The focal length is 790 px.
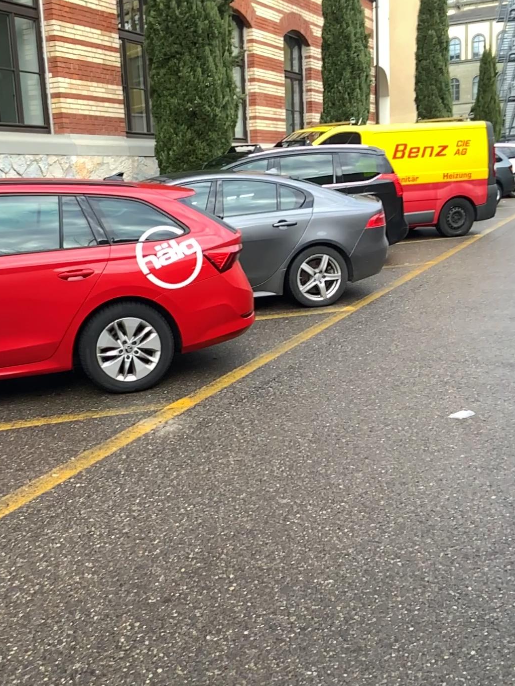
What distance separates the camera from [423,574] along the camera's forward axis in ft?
9.70

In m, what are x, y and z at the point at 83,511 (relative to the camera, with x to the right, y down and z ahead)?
(-0.79, 0.76, 3.57)

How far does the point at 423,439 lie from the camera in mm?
4293

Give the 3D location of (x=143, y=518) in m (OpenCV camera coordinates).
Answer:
(-0.50, 0.77, 3.48)

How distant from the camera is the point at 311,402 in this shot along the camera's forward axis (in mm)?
4979

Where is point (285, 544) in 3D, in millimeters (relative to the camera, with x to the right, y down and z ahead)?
(111, 815, 3212)

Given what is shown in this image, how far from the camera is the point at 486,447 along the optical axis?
4139 mm

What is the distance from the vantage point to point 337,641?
2.56 metres

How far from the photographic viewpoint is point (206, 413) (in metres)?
4.84

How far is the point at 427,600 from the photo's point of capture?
278 centimetres

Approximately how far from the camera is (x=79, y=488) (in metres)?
3.81

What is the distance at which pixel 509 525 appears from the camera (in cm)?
331
